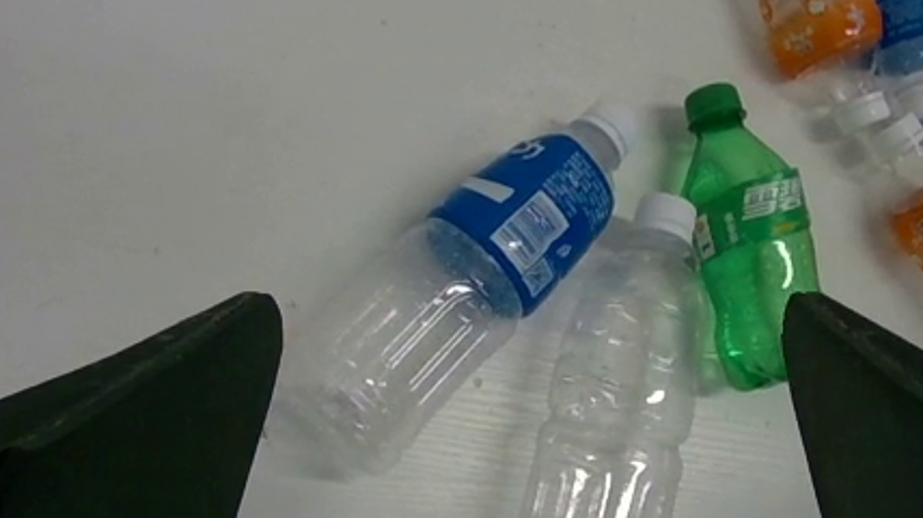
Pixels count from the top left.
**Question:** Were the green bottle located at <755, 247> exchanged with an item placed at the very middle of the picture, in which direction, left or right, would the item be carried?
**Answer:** right

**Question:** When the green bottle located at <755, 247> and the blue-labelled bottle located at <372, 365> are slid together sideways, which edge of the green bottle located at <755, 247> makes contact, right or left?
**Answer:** left

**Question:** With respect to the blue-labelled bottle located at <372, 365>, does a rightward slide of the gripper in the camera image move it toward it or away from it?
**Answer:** away from it

